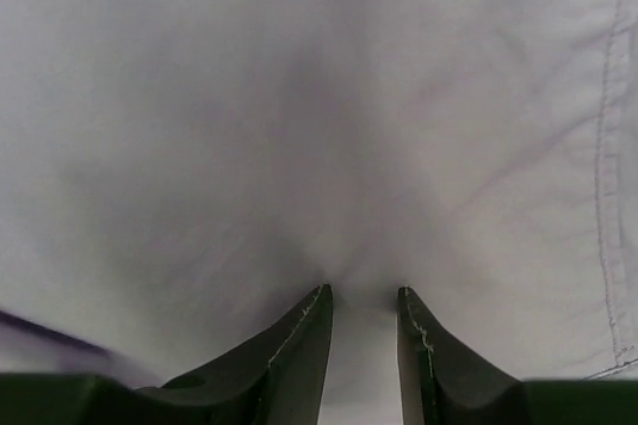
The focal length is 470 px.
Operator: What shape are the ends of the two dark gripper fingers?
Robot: They taper to narrow, pointed tips.
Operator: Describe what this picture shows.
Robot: A close view of pale greyish cloth with soft creases and a sewn seam, with two dark gripper fingers at the bottom.
Operator: Would the hand remain short of the fabric at (357, 103) following a 10mm forward move along its axis?
Robot: Yes
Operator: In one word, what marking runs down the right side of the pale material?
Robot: Stitching
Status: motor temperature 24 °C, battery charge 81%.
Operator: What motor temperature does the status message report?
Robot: 24 °C
